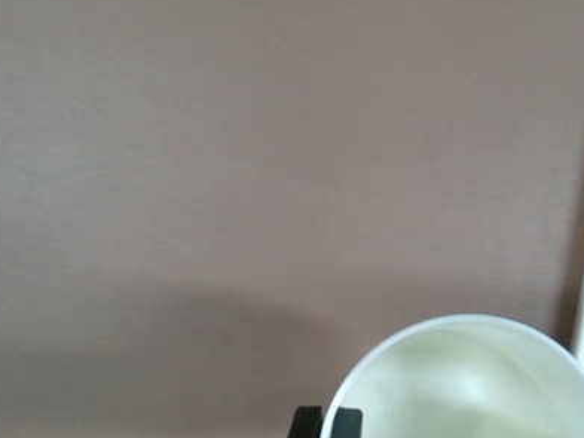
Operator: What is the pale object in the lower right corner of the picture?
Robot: It is an open, off-white container that resembles a cup or a bowl.
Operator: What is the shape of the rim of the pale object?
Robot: The rim is round.
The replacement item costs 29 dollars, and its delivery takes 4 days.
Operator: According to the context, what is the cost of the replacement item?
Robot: The replacement item costs 29 dollars.
Operator: What's the range from the camera to pixel [398, 153] in cm?
Robot: 29.6
Operator: Pick the nearer of pixel [211, 401] and the cup at [501, 432].
Robot: cup at [501, 432]
Operator: How much distance separates the camera from pixel [538, 54] in cm?
Robot: 30.0
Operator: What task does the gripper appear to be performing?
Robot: The gripper appears to be grasping a pale object by its edge.
